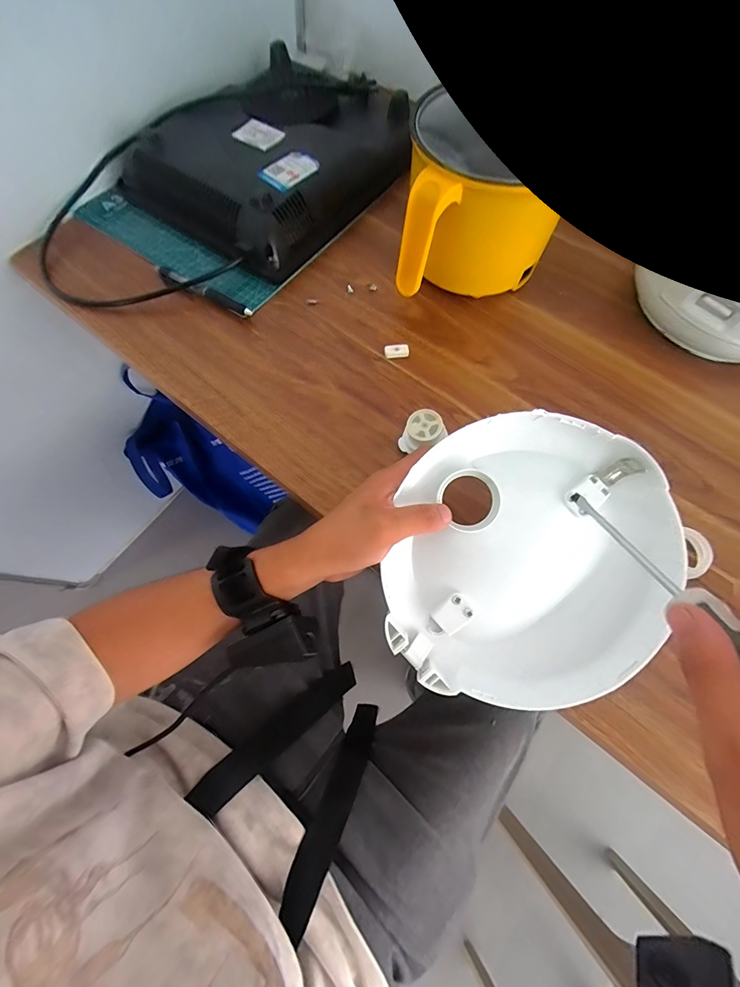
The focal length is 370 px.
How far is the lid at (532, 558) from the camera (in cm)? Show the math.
Endpoints: (381, 562), (687, 560)
Actual span ≈ 23.0 cm
Span in pixels = √((687 − 381)² + (562 − 560)²) = 306 px
Depth = focal length × actual span / span in pixels = 370 × 23.0 / 306 = 27.8 cm
